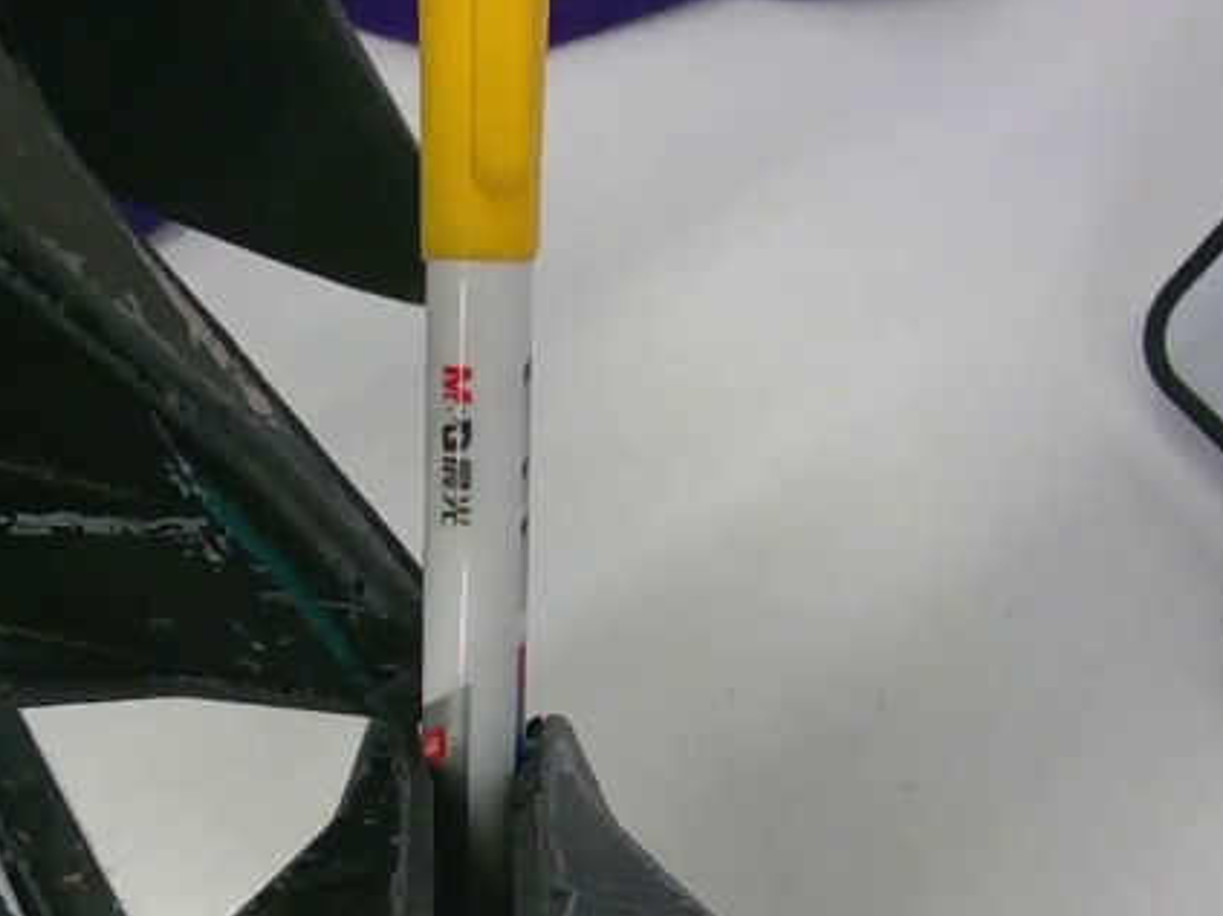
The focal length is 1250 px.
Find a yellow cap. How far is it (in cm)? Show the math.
Pixel: (498, 18)
Edge pixels: (423, 80), (542, 80)
Span in pixels = 542 - 423 = 119 px
Physical span: about 1.0 cm
Depth = focal length * physical span / span in pixels = 1250 * 1.0 / 119 = 10.5 cm
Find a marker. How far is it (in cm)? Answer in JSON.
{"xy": [490, 536], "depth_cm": 11.7}
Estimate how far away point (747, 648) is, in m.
0.339
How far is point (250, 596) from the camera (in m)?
0.127
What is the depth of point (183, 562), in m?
0.124
